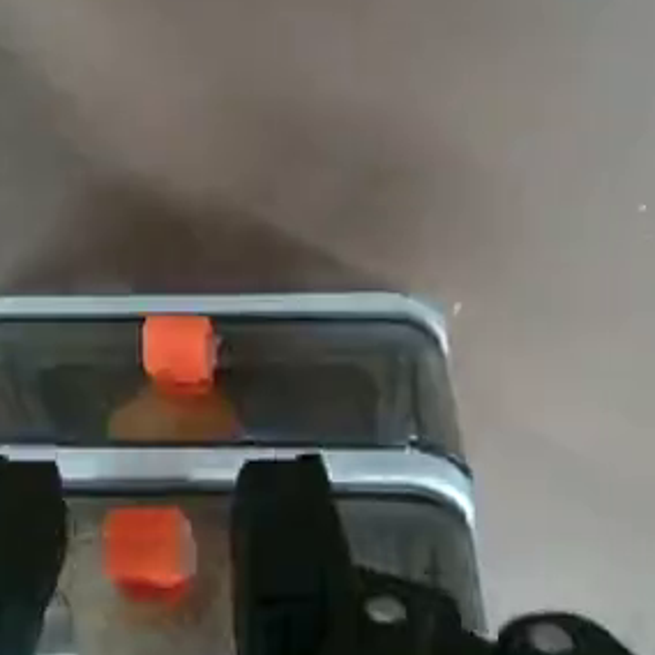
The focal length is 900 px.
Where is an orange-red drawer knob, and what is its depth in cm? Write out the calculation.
Pixel: (153, 554)
Edges: (102, 554), (194, 554)
Size in the image = 194 - 102 = 92 px
Physical size ~ 1.8 cm
Distance = focal length * physical size / size in the image = 900 * 1.8 / 92 = 17.6 cm
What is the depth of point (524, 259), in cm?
21.7
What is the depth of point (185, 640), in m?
0.17
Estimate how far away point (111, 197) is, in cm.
21.7
